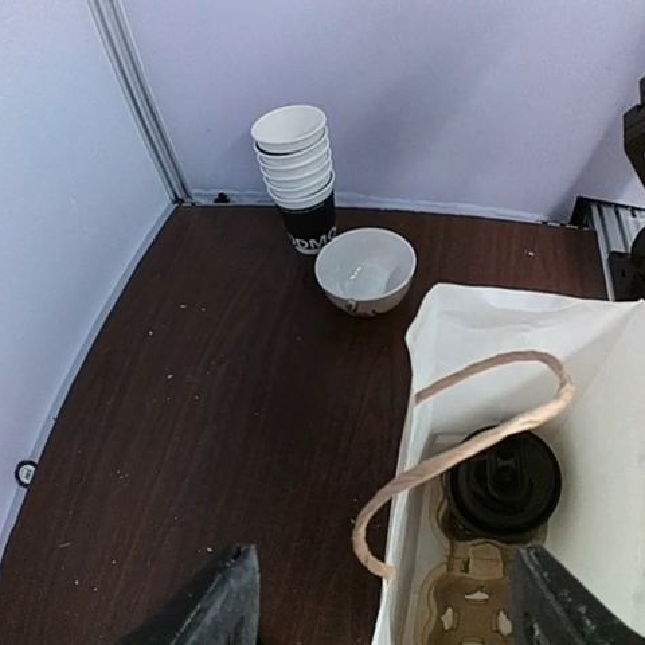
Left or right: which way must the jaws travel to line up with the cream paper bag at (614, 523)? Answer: right
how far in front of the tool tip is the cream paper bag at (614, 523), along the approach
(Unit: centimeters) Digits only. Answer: 10
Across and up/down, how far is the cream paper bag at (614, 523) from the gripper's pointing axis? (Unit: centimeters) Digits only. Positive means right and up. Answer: [13, -10]
